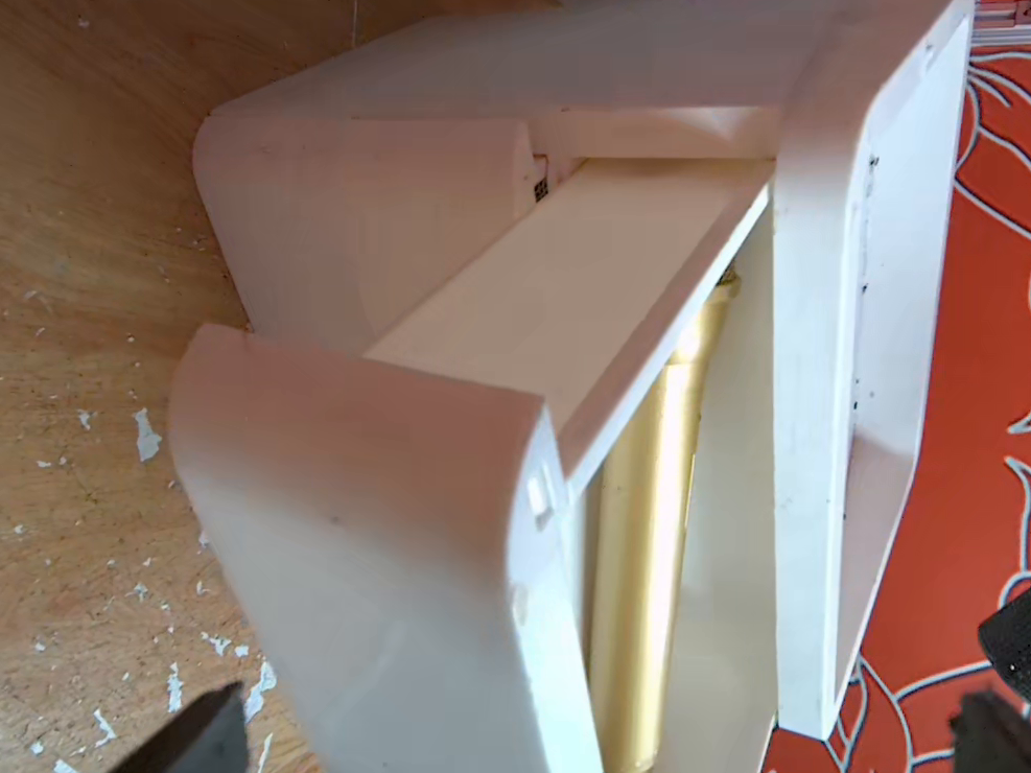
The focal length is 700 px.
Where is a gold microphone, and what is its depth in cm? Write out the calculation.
Pixel: (652, 461)
Opposite edges: (597, 528), (683, 542)
Size in pixels = √((683 − 597)² + (542 − 528)²) = 87 px
True size ≈ 3.2 cm
Distance from the camera = focal length × true size / size in pixels = 700 × 3.2 / 87 = 25.7 cm
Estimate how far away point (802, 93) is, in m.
0.199
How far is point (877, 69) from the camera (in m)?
0.209
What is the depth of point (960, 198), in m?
0.807
